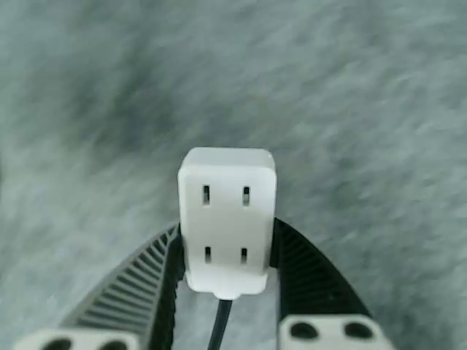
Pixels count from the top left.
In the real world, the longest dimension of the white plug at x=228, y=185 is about 0.059 m.
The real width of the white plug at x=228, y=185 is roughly 0.032 m.
